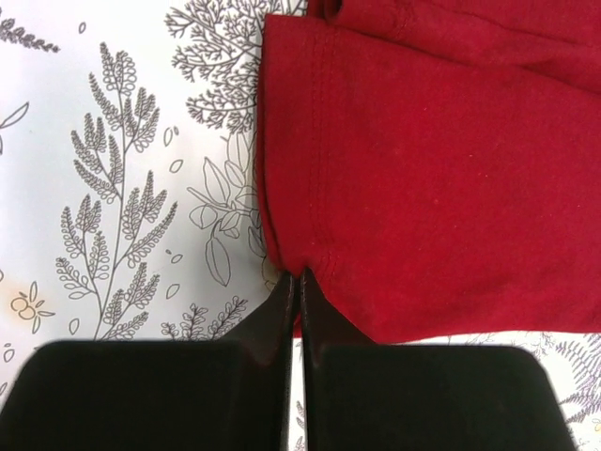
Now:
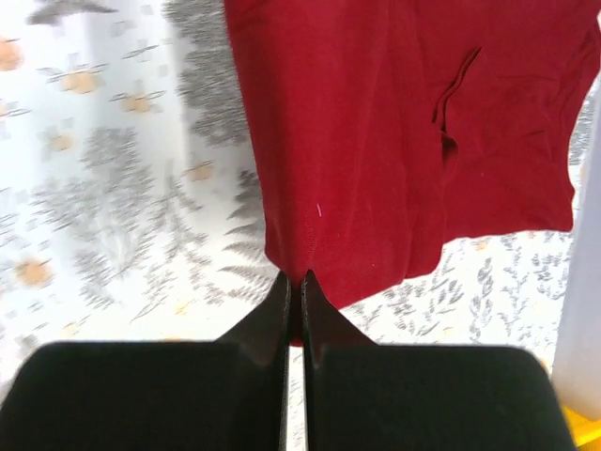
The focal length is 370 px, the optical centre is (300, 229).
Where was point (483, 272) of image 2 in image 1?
out of view
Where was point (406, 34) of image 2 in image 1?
out of view
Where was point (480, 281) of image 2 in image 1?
out of view
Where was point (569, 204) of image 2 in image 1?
out of view
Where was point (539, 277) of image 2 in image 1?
out of view
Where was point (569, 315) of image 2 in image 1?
out of view
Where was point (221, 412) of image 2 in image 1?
on the gripper
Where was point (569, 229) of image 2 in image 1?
out of view
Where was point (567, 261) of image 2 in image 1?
out of view
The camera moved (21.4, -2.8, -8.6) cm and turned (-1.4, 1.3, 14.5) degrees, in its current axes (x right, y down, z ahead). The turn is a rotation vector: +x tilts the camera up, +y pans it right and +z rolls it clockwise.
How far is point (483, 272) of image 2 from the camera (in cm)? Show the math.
Match in image 1: out of view, so can't triangulate
Depth ≈ 40.1 cm
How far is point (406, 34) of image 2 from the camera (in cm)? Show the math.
Match in image 1: out of view, so can't triangulate
Depth ≈ 29.3 cm
